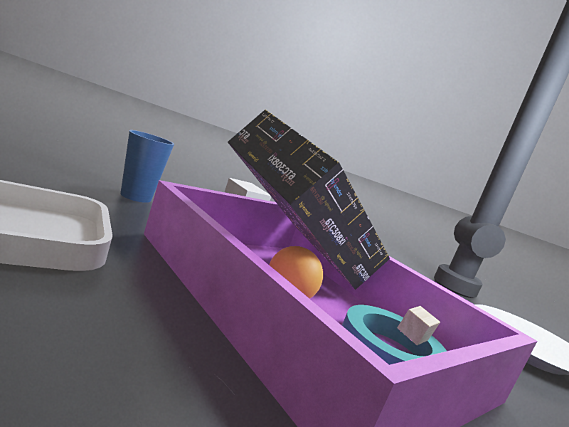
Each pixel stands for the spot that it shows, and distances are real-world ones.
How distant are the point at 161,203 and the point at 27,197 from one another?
0.495 feet

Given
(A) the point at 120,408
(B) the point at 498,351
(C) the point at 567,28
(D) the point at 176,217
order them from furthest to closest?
1. (C) the point at 567,28
2. (D) the point at 176,217
3. (B) the point at 498,351
4. (A) the point at 120,408

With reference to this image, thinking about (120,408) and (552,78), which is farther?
(552,78)

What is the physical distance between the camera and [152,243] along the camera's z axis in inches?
19.14

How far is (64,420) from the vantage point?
213 mm

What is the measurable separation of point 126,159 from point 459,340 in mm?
534

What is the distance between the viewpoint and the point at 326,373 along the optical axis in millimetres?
257

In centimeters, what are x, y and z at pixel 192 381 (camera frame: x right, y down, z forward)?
(-6.6, 11.9, 27.7)

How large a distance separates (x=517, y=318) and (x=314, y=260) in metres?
0.443

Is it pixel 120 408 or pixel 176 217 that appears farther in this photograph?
pixel 176 217

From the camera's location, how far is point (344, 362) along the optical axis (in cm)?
24.7

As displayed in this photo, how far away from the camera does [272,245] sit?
638mm

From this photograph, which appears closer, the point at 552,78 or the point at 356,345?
the point at 356,345

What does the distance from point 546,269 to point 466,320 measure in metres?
1.610

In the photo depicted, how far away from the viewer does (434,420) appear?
0.945 ft

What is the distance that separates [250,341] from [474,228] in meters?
0.593

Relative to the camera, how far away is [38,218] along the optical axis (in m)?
0.438

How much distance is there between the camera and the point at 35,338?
265 millimetres

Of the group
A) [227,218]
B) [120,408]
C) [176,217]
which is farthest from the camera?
[227,218]

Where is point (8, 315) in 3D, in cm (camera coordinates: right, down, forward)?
(-19.7, 7.3, 27.7)

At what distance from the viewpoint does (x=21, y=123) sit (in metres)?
0.900

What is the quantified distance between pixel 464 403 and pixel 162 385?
0.240 metres

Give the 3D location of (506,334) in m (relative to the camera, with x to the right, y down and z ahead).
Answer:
(0.228, 0.124, 0.401)
